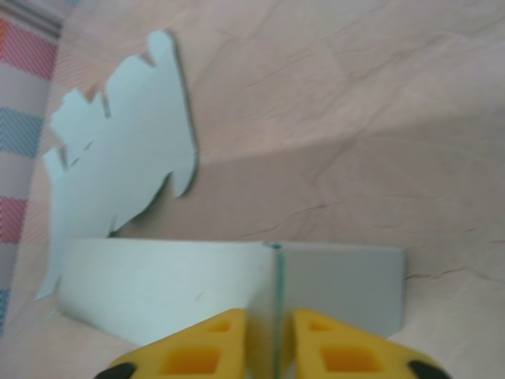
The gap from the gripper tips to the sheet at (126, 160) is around thirteen inches.
